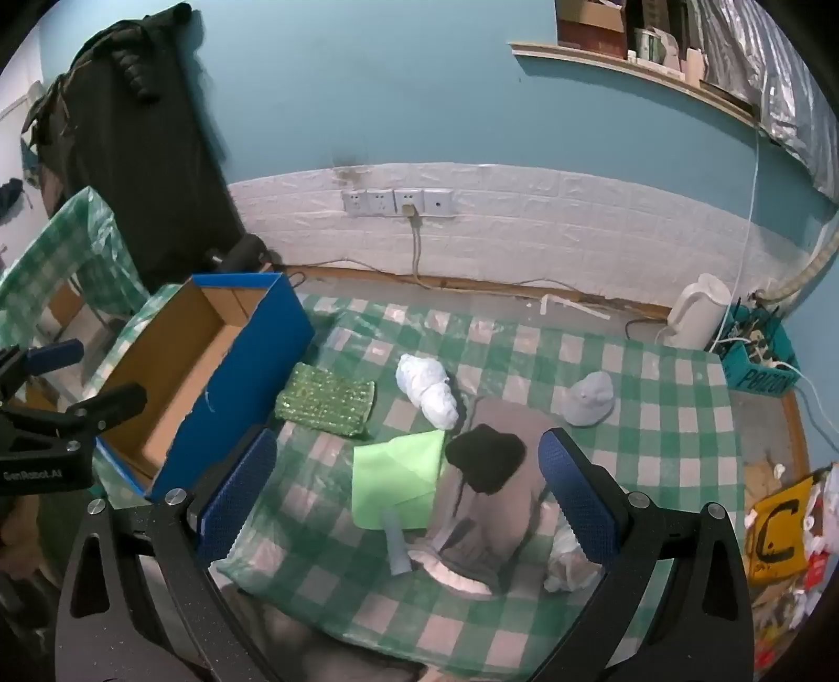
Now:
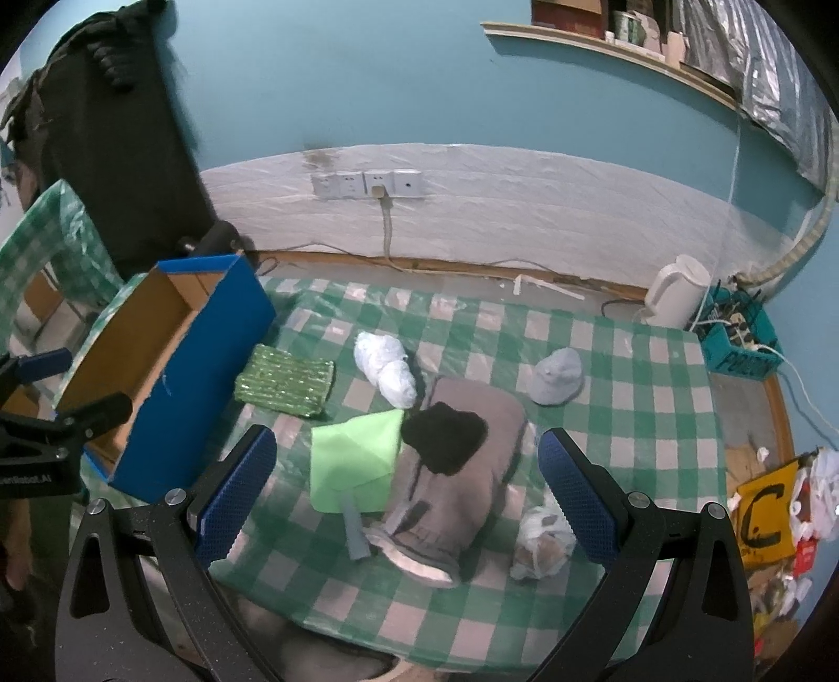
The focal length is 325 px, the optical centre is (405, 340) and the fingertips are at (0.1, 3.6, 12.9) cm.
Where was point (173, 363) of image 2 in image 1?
[215, 380]
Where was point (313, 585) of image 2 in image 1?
[354, 599]
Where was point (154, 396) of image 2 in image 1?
[196, 413]
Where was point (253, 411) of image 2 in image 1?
[293, 429]
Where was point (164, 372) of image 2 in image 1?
[207, 389]
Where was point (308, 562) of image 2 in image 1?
[349, 577]
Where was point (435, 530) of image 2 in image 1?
[478, 546]
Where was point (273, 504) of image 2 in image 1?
[314, 521]
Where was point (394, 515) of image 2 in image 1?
[442, 532]
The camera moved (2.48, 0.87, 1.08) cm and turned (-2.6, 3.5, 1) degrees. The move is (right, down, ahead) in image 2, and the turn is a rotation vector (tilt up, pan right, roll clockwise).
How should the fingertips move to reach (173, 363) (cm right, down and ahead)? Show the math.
Match in image 1: (215, 380)
Lens distortion: too large to triangulate
Estimated depth: about 26.2 cm
Right of the camera: about -23.2 cm
Down from the camera: about 2.3 cm
From the fingertips = (right, down, depth) - fingertips = (-23.2, 2.3, 26.2) - (0.1, 3.6, 12.9) = (-23.3, -1.3, 13.3) cm
Between the fingers? no
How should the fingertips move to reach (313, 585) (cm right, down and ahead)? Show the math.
Match in image 1: (354, 599)
Lens distortion: too large to triangulate
Estimated depth: about 22.1 cm
Right of the camera: about -8.3 cm
Down from the camera: about 22.1 cm
From the fingertips = (right, down, depth) - fingertips = (-8.3, 22.1, 22.1) - (0.1, 3.6, 12.9) = (-8.4, 18.5, 9.2) cm
Between the fingers? no
